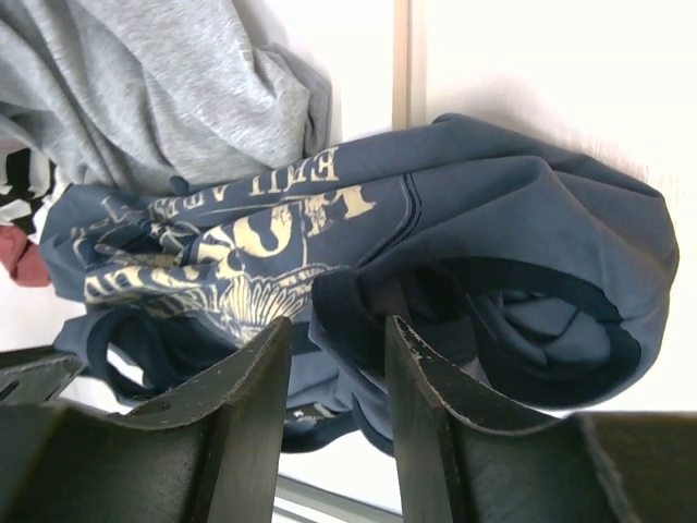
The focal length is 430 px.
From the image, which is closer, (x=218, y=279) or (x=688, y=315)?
(x=688, y=315)

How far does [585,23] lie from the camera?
18.1 cm

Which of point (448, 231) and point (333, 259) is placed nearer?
point (448, 231)

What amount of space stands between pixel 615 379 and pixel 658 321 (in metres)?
0.032

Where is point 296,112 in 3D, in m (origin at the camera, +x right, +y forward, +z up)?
(-0.028, 0.229, 0.082)

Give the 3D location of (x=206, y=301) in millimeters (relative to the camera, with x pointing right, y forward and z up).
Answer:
(-89, 267, -23)

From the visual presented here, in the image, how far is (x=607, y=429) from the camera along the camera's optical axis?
3.3 cm

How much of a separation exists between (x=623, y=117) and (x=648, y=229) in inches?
2.07

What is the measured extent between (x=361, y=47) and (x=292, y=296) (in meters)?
0.131

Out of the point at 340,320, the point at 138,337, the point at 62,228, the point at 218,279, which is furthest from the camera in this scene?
the point at 62,228

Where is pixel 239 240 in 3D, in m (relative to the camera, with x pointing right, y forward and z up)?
(-0.056, 0.219, 0.013)

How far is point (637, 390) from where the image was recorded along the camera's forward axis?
205 mm

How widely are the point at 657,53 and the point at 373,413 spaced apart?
0.185m

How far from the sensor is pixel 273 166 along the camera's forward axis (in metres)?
0.244

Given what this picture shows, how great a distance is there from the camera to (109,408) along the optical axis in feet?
1.506

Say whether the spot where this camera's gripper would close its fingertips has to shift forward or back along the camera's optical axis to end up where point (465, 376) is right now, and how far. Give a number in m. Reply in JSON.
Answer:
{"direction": "back", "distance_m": 0.056}

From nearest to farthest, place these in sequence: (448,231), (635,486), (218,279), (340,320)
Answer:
(635,486) < (340,320) < (448,231) < (218,279)

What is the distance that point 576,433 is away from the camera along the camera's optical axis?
0.113 feet

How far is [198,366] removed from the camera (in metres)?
0.276

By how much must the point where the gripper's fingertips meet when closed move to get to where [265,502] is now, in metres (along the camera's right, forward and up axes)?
(-0.016, -0.051, -0.035)

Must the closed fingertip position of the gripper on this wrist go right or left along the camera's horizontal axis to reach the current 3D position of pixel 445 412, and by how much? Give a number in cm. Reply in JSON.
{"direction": "right", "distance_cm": 2.0}

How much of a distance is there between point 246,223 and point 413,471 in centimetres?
15.8

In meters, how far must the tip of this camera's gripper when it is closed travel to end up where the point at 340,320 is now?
0.005

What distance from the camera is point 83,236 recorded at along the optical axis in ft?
0.939

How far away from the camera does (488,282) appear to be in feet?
0.629

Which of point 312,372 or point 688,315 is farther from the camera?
point 312,372

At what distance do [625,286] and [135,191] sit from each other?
0.321 metres
